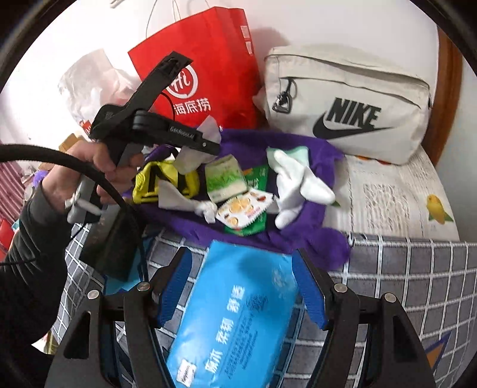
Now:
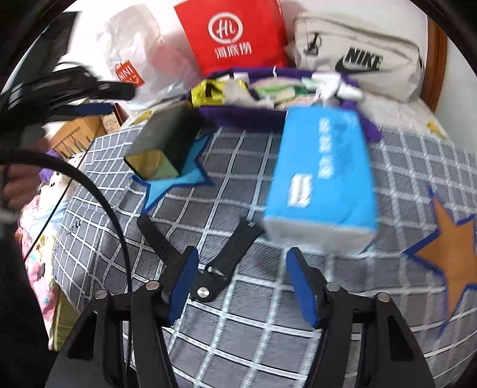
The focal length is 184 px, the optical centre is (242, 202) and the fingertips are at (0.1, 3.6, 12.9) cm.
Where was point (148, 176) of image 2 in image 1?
[103, 271]
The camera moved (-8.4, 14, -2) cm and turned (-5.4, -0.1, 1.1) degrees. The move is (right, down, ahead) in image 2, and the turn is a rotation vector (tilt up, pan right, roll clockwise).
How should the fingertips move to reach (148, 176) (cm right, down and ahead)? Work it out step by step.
In image 1: (103, 271)
Lens distortion: too large to triangulate
Depth ≈ 25.5 cm
Right of the camera ≈ -14.5 cm
Down from the camera ≈ -4.1 cm
Offset = (right, down, depth) − fingertips = (-14.5, -4.1, 25.5) − (0.1, 3.6, 12.9) = (-14.6, -7.7, 12.6) cm
Would closing now pinch that exact spot? no
